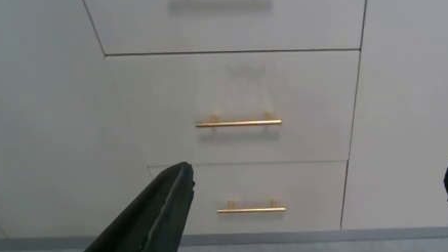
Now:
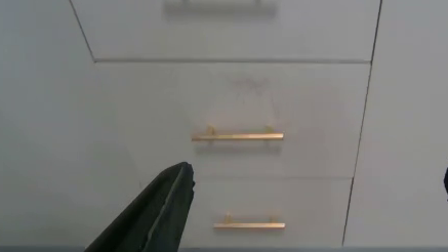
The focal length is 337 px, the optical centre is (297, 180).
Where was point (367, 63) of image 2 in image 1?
[356, 50]
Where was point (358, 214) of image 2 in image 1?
[354, 196]
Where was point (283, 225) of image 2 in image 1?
[284, 209]
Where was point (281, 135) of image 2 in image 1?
[279, 121]
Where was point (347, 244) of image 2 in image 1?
[345, 226]
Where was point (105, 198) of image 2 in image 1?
[114, 187]
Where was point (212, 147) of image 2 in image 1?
[215, 134]
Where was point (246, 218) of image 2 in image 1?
[248, 203]
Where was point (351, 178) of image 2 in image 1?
[345, 161]
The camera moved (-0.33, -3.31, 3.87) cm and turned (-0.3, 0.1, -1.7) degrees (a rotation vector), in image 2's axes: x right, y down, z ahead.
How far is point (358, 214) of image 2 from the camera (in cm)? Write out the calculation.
Match in image 1: (354, 196)
Lens distortion: small
Corrected for the turn = (354, 196) rotated by (0.3, -0.1, 1.7) degrees = (353, 196)
Disparity in y = 196 - 214 = -18 px
Pixels from centre = 196 - 180 = 16 px
Depth = (focal length * move down - pixels from centre * move ahead) / disparity = (337 * (-3.31) - 16 * 3.87) / (-18) = (-1115.47 - 61.92) / (-18) = -1177.39 / (-18) = 65.4 cm
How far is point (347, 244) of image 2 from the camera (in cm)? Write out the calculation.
Match in image 1: (345, 226)
Lens distortion: small
Corrected for the turn = (345, 226) rotated by (0.3, -0.1, 1.7) degrees = (343, 226)
Disparity in y = 226 - 244 = -18 px
Pixels from centre = 226 - 180 = 46 px
Depth = (focal length * move down - pixels from centre * move ahead) / disparity = (337 * (-3.31) - 46 * 3.87) / (-18) = (-1115.47 - 178.02) / (-18) = -1293.49 / (-18) = 71.9 cm
